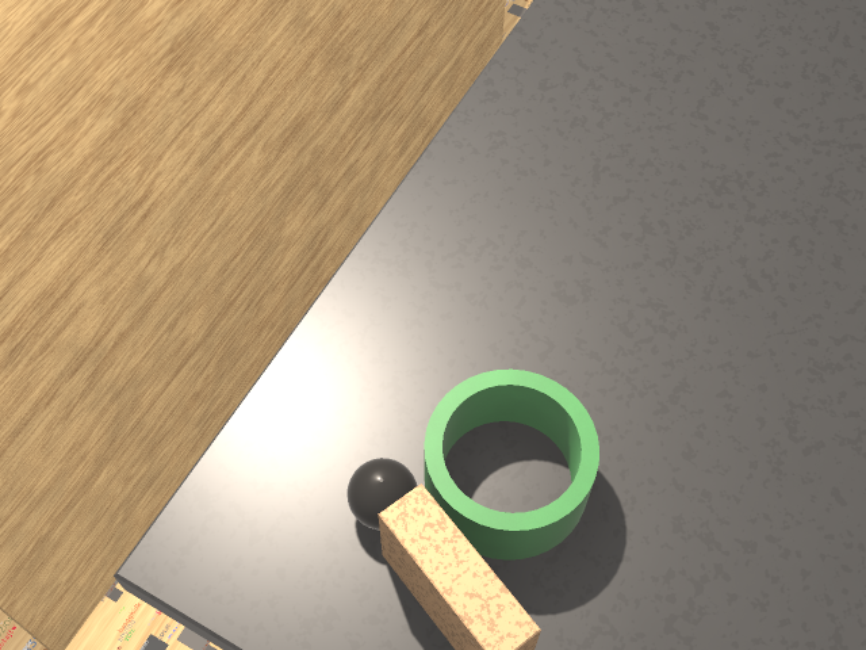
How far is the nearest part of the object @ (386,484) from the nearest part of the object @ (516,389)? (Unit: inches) Roughly 0.2 inches
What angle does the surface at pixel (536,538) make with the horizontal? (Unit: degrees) Roughly 90 deg
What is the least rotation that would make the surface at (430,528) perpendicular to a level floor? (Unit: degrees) Roughly 90 deg
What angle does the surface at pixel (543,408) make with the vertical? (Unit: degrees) Roughly 0 deg
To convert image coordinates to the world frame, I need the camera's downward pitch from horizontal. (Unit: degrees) Roughly 60 deg
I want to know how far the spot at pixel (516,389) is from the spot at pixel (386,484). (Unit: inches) Roughly 3.6 inches
